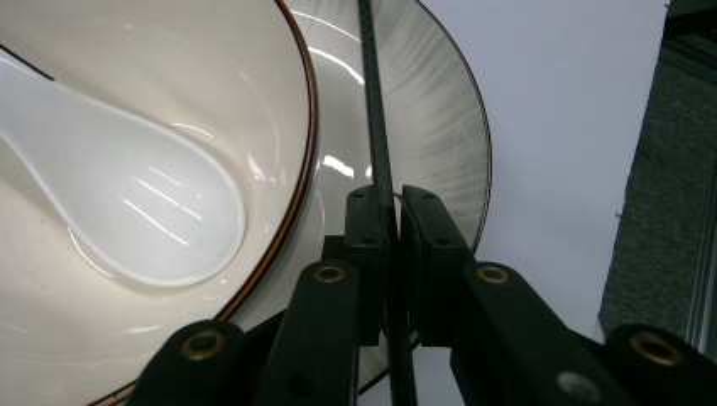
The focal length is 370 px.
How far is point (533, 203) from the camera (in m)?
0.150
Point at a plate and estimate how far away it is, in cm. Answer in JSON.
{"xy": [168, 58], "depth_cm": 11.8}
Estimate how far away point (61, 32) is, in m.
0.104
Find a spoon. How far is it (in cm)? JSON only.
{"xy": [142, 193], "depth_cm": 10.7}
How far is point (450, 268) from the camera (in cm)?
7.5
